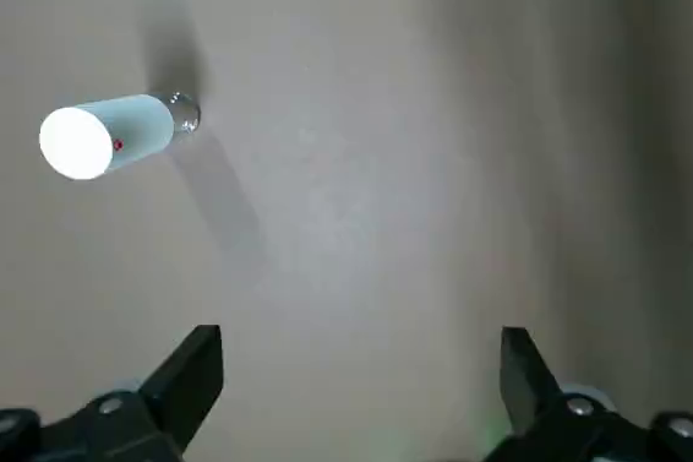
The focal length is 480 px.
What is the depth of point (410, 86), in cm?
53.6
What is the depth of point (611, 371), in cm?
62.9
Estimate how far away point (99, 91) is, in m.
0.538
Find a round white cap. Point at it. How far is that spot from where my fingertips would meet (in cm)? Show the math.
Where the fingertips would meet: pixel (365, 333), depth ≈ 15.6 cm
Round white cap: pixel (76, 145), depth ≈ 37.4 cm
Forward = object depth − fingertip depth = 37.4 − 15.6 = 21.8 cm
Right of the fingertips ≈ -24.1 cm
Down from the fingertips ≈ -7.8 cm
Distance = √(forward² + right² + down²) = √(21.8² + (-24.1)² + (-7.8)²) = 33.4 cm
